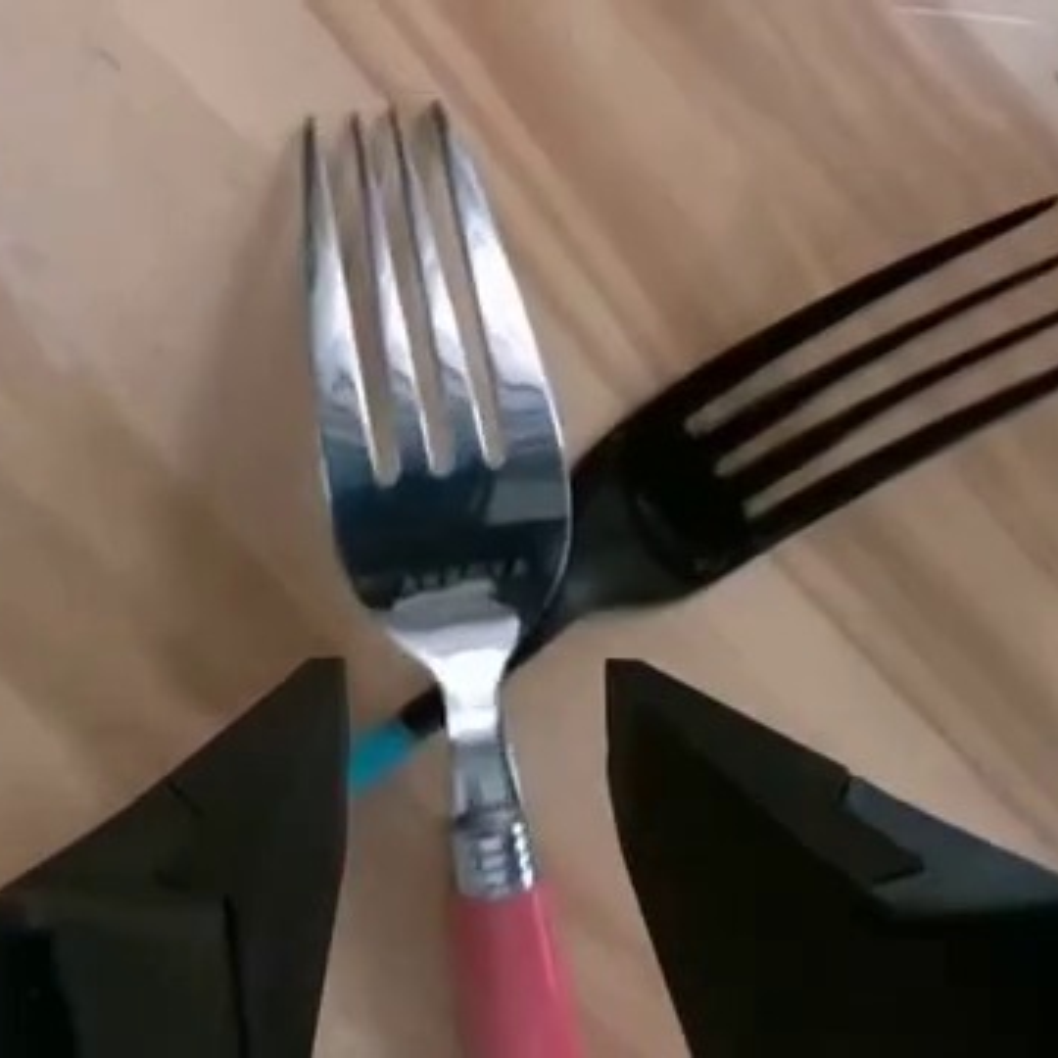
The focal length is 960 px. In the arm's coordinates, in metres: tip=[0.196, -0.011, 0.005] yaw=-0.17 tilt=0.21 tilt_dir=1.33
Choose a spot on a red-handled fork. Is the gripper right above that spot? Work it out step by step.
Red-handled fork: pixel (454, 530)
Spot straight below the gripper: (483, 678)
Error right in the image: about -0.004 m
Error up in the image: about 0.019 m
Image right, in the arm's axes = (cos(yaw), sin(yaw)) = (cos(-0.17), sin(-0.17)) = (0.986, -0.169)
Image up, in the arm's axes = (-sin(yaw), cos(yaw)) = (0.169, 0.986)
Move = error right * image right + error up * image up = -0.004 * (0.986, -0.169) + 0.019 * (0.169, 0.986) = (-0.001, 0.019) m
New position = tip + move = (0.196, -0.011) + (-0.001, 0.019) = (0.195, 0.008) m
Distance to move = sqrt((-0.001)^2 + 0.019^2) = 0.019 m
Lined up (within 0.02 m)? 0.019 < 0.02, so yes
